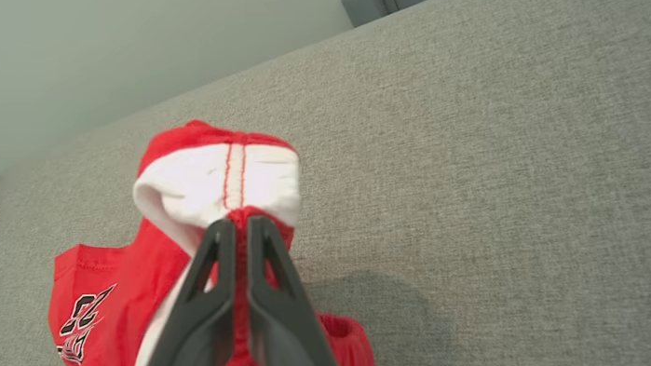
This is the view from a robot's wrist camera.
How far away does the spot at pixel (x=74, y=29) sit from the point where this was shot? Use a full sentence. The spot at pixel (x=74, y=29) sits 60.8 cm from the camera.
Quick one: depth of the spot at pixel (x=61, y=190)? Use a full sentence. Relative to the camera, the spot at pixel (x=61, y=190) sits at a depth of 38.3 cm.
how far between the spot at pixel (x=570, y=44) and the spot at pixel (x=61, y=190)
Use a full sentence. The spot at pixel (x=570, y=44) and the spot at pixel (x=61, y=190) sit about 38.8 cm from each other.
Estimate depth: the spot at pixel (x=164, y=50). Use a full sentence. The spot at pixel (x=164, y=50) lies at roughly 64.8 cm from the camera.
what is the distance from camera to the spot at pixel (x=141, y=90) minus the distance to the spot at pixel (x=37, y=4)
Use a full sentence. The depth of the spot at pixel (x=141, y=90) minus the depth of the spot at pixel (x=37, y=4) comes out to 13.2 cm.
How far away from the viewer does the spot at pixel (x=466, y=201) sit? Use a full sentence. The spot at pixel (x=466, y=201) has a depth from the camera of 22.1 cm.
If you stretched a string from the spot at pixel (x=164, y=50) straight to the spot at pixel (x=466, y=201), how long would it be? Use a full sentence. Measured point to point, the spot at pixel (x=164, y=50) and the spot at pixel (x=466, y=201) are 55.8 cm apart.
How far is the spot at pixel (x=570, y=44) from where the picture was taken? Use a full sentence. The spot at pixel (x=570, y=44) appears at a camera distance of 25.2 cm.
